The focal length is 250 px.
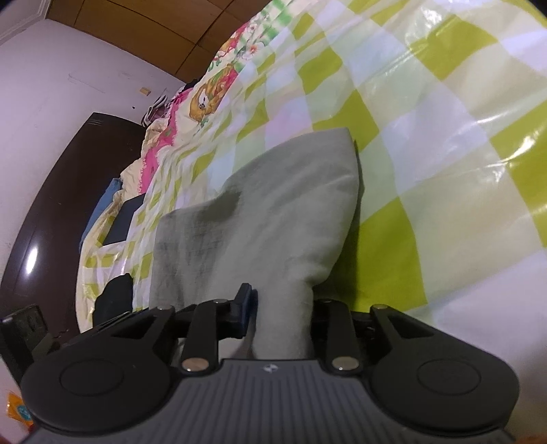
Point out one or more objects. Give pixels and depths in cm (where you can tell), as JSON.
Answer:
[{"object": "pants", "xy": [273, 222], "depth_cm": 15.6}, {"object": "dark headboard", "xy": [51, 212]}]

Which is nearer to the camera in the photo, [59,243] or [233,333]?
[233,333]

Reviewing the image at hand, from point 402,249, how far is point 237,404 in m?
0.098

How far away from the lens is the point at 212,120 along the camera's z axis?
0.554 metres

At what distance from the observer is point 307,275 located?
109mm

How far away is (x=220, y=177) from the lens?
30.1 centimetres

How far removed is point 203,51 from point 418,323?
8.156 ft

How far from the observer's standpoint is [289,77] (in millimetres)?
277

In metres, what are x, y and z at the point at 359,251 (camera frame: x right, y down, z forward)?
(0.045, 0.011, 0.126)

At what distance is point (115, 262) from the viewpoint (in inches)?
27.95

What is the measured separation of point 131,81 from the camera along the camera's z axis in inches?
65.47

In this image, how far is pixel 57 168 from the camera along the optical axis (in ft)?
3.337

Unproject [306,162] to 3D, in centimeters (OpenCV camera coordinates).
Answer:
(2.2, -4.3, 15.7)

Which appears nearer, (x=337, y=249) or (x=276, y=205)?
(x=337, y=249)

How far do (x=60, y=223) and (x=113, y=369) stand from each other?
1324 mm

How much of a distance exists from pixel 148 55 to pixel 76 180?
1.584m

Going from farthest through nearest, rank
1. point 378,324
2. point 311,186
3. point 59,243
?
point 59,243
point 311,186
point 378,324

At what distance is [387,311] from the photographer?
81 millimetres
